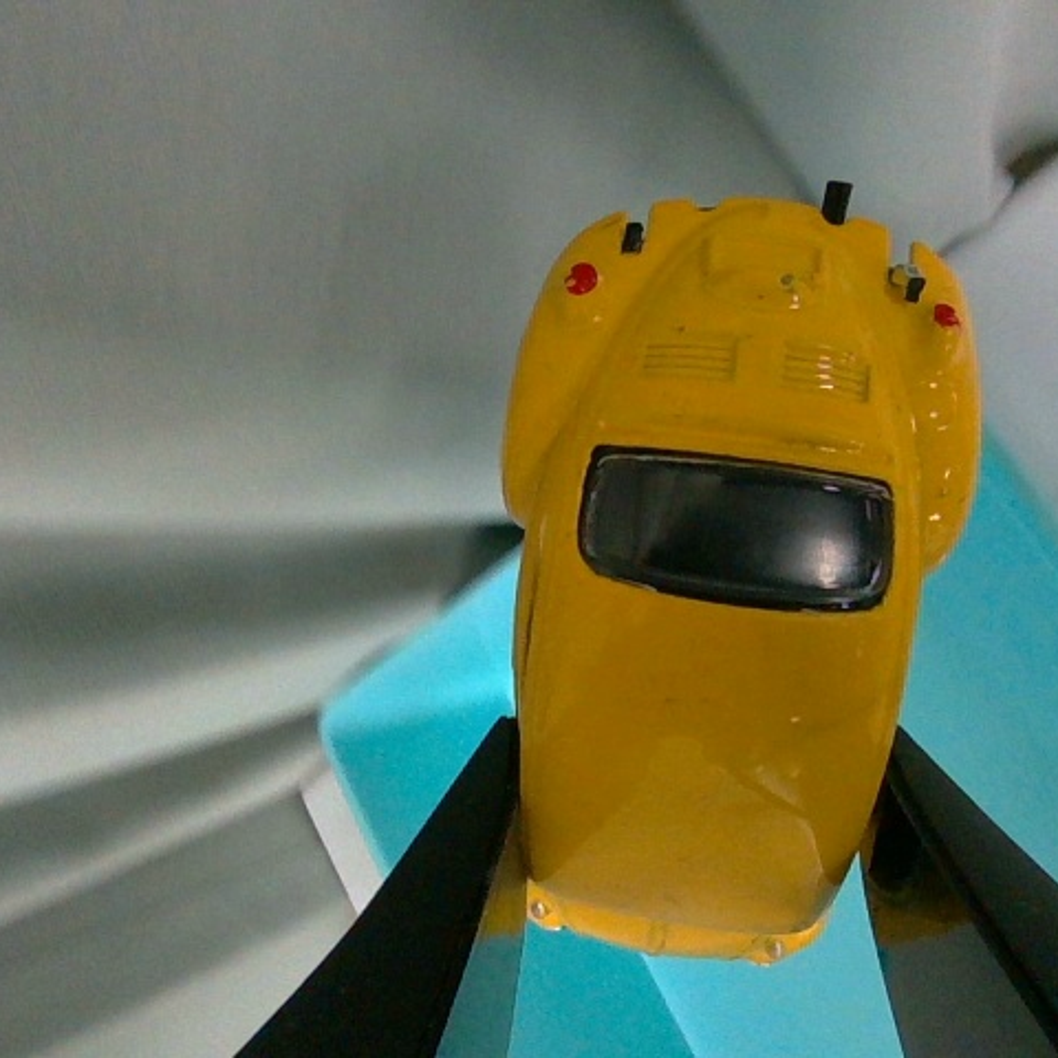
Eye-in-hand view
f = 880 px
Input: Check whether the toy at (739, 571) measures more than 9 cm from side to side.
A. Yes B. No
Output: B.
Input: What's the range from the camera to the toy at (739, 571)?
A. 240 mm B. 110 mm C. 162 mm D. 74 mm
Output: D.
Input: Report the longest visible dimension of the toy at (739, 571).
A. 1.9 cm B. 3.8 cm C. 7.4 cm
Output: C.
